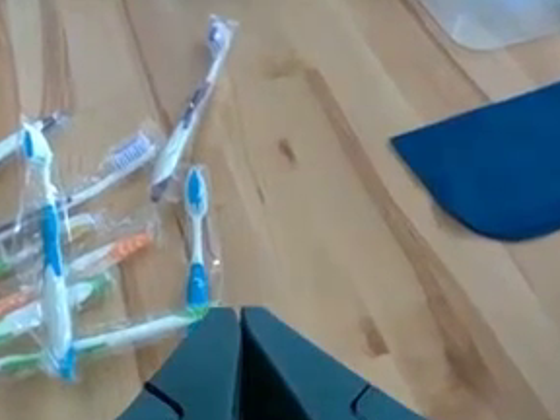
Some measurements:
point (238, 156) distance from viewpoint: 426 mm
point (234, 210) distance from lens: 398 mm
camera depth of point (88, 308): 353 mm
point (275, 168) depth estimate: 420 mm
